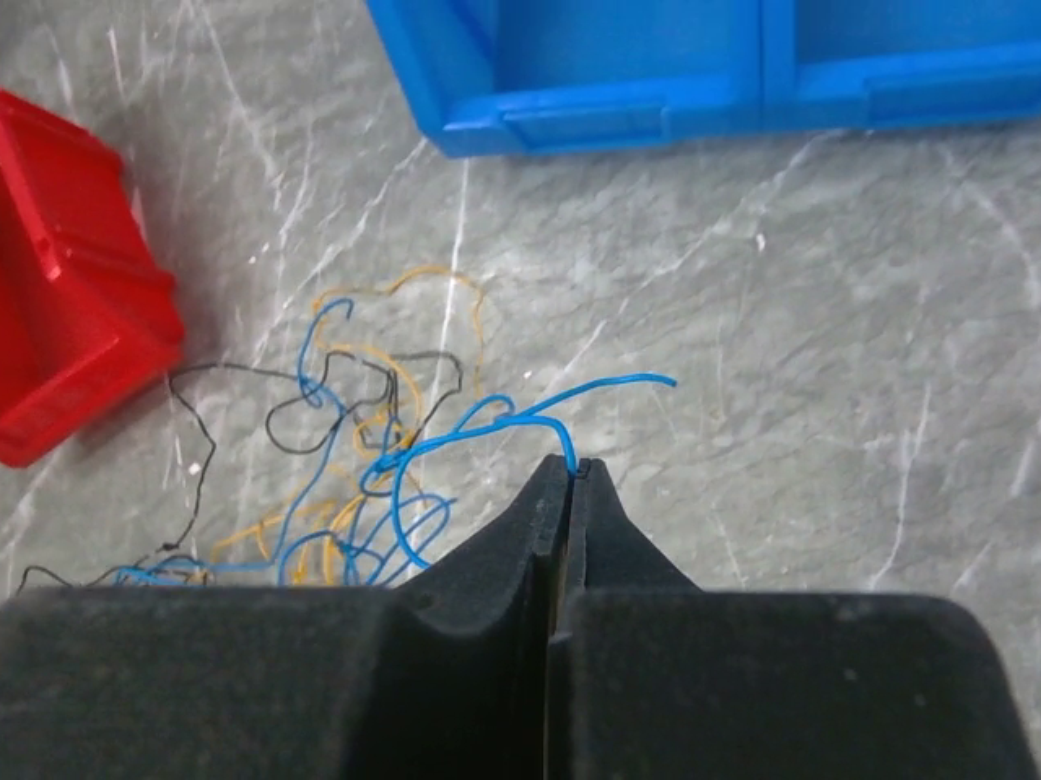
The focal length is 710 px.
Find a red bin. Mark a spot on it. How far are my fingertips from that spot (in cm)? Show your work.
Where the fingertips would meet: at (572, 475), depth ≈ 14.9 cm
Red bin: at (38, 320), depth ≈ 42.7 cm
Forward = object depth − fingertip depth = 42.7 − 14.9 = 27.8 cm
Right of the fingertips ≈ -33.8 cm
Down from the fingertips ≈ -5.9 cm
Distance = √(forward² + right² + down²) = √(27.8² + (-33.8)² + (-5.9)²) = 44.2 cm
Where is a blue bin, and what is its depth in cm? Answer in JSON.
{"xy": [542, 56], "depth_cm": 36.7}
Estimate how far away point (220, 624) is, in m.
0.03
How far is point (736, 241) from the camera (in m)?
0.34
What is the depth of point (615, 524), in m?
0.10
